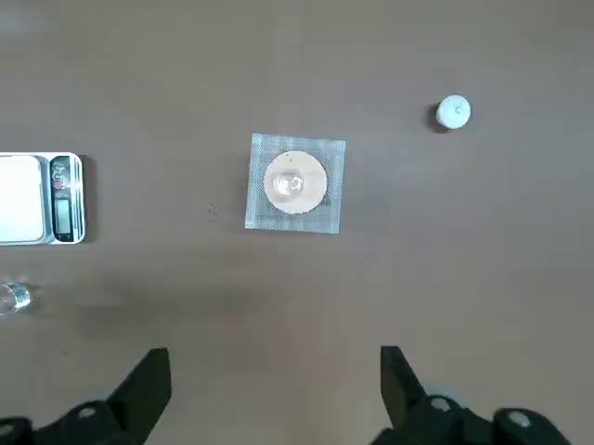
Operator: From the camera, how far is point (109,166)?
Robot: ~59.6 centimetres
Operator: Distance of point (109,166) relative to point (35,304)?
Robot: ~27.1 centimetres
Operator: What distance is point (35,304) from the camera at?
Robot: ~61.1 centimetres
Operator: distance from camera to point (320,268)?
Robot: ~61.4 centimetres
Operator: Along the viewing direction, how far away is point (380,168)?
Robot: ~60.3 centimetres
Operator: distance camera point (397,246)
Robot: ~61.3 centimetres
